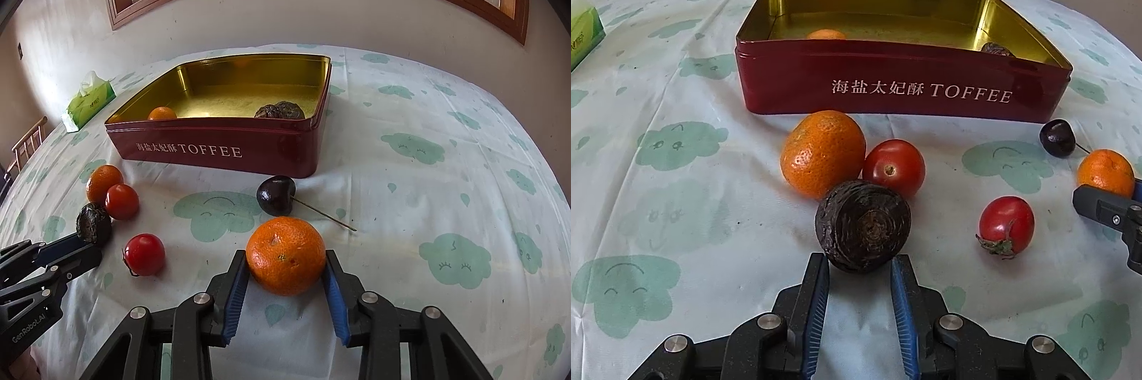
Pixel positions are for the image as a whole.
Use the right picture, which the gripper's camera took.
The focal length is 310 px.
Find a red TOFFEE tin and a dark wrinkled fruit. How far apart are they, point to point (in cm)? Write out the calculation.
Red TOFFEE tin: pixel (906, 93), depth ≈ 18.6 cm
Dark wrinkled fruit: pixel (862, 225), depth ≈ 11.7 cm
Offset across the image ≈ 7.7 cm
Depth offset = 18.6 - 11.7 = 6.9 cm
Total distance = √(offset across the image² + depth offset²) = √(7.7² + 6.9²) = 10.3 cm
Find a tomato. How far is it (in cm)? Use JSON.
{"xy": [893, 167], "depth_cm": 13.7}
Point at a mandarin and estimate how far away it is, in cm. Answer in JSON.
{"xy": [1105, 171], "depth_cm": 14.5}
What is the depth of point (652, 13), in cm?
33.2
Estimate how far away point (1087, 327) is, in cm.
11.3
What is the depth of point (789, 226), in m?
0.143
